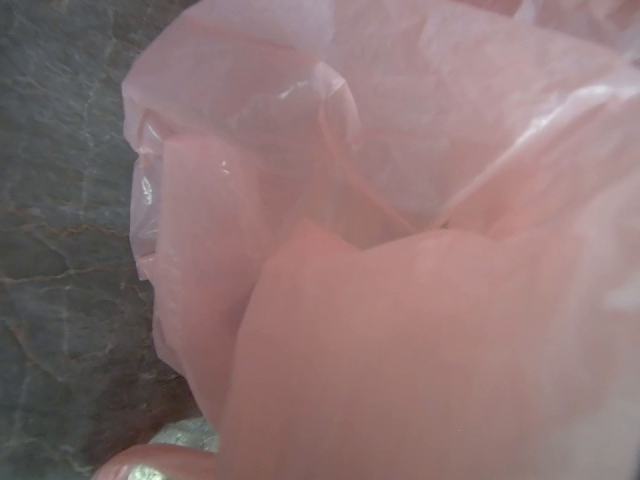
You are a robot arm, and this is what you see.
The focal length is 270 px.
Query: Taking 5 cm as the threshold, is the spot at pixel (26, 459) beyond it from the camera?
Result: yes
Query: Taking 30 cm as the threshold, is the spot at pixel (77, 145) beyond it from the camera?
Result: no
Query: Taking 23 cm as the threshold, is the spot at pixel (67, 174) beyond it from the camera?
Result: no
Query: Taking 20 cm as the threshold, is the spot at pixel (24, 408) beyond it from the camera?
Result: no
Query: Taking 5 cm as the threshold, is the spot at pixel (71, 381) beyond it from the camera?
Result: yes
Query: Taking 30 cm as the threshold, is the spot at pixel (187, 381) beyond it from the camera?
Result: no
